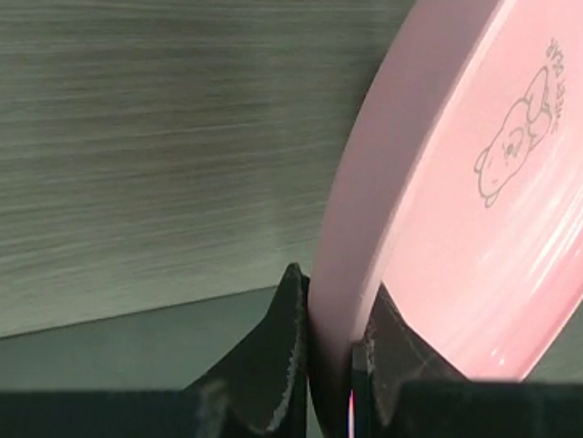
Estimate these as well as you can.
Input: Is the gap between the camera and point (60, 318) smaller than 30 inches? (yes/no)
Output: Yes
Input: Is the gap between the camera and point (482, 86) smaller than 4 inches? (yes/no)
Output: No
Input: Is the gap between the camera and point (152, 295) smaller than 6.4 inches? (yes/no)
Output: No
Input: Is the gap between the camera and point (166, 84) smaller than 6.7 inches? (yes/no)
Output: No
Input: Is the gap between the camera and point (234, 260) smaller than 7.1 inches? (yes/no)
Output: No
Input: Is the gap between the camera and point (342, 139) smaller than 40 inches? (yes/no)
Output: Yes
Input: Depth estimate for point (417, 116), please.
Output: 4 inches
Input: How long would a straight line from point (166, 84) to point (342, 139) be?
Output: 4 inches
